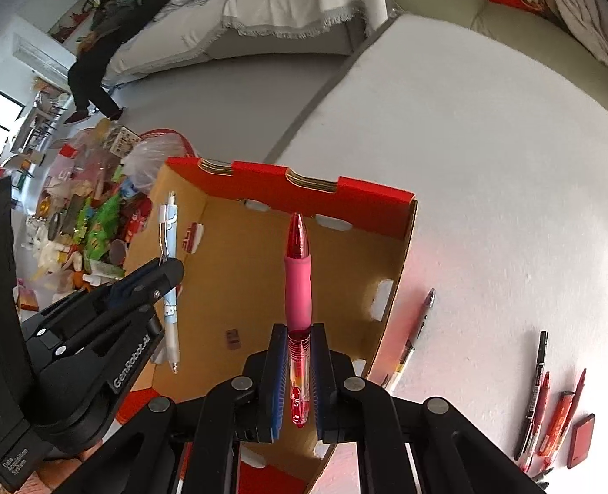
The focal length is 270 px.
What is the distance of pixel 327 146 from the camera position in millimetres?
298

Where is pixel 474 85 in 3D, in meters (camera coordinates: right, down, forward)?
(0.225, -0.220, 0.256)

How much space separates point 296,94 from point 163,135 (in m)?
0.571

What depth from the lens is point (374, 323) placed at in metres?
0.236

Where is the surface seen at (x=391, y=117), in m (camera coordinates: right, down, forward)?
(0.103, -0.155, 0.283)

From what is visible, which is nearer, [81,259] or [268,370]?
[268,370]

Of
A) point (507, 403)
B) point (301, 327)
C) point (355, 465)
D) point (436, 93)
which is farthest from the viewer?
point (436, 93)

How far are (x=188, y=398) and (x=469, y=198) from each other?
1.313 feet

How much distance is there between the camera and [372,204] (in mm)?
200

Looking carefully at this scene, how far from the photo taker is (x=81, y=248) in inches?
23.52

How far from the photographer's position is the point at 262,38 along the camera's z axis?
841mm

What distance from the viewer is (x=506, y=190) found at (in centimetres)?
22.2

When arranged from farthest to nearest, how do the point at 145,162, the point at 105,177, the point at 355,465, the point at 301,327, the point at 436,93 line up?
the point at 105,177 > the point at 145,162 > the point at 436,93 > the point at 355,465 > the point at 301,327

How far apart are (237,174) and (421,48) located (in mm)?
340

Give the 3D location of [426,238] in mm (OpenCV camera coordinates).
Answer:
(118, -10, 241)

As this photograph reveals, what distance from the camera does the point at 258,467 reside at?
21.6 centimetres

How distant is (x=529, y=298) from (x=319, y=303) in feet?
0.713

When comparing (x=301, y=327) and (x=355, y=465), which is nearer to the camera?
(x=301, y=327)

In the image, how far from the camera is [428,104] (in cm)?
27.1

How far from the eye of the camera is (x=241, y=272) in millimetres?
290

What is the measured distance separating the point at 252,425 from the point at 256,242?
0.786ft

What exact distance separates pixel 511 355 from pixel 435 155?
221mm

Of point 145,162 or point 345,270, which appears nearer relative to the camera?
point 345,270
